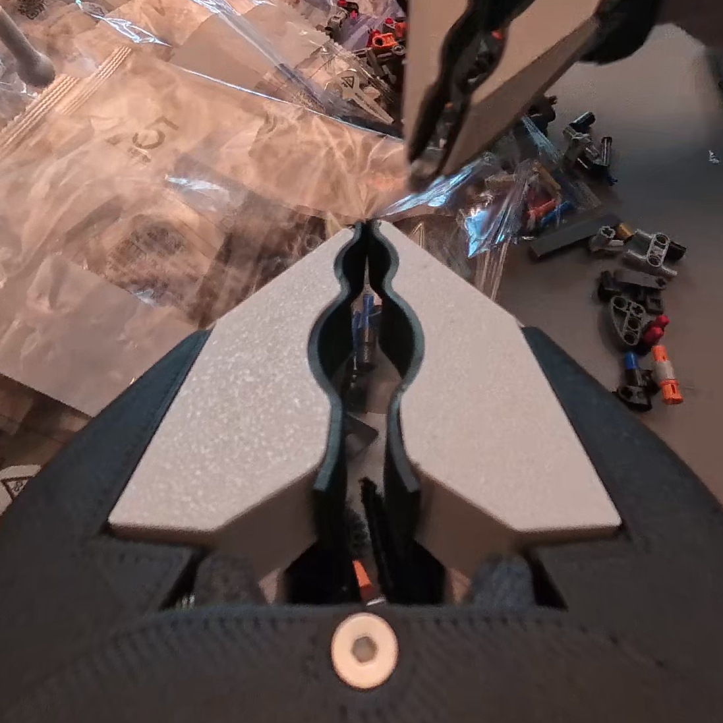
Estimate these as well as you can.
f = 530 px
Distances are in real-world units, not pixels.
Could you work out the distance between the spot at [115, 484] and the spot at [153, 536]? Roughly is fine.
0.01 metres
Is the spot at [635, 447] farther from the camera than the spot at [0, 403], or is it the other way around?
the spot at [0, 403]
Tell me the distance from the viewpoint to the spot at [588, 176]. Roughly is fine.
0.28 metres
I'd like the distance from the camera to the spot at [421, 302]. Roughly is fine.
0.10 metres
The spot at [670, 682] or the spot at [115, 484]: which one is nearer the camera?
the spot at [670, 682]
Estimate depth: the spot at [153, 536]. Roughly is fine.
0.07 metres
